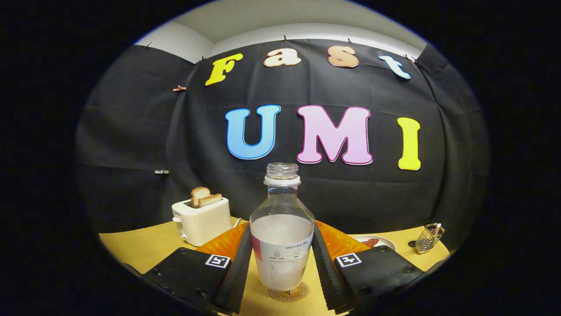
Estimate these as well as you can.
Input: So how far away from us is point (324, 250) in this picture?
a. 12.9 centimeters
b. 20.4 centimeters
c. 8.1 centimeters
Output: c.
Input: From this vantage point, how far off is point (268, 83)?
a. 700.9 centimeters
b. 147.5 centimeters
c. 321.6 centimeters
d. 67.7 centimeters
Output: d.
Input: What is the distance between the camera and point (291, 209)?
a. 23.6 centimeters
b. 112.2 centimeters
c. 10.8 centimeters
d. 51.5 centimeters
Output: c.
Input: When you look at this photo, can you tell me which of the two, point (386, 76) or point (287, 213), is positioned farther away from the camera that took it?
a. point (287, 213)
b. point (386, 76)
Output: b.
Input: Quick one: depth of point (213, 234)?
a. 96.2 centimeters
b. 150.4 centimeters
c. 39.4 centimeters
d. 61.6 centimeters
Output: c.
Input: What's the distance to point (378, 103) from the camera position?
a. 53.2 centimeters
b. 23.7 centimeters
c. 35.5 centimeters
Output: a.
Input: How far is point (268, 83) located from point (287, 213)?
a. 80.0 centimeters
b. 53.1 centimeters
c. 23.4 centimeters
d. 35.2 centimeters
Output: a.
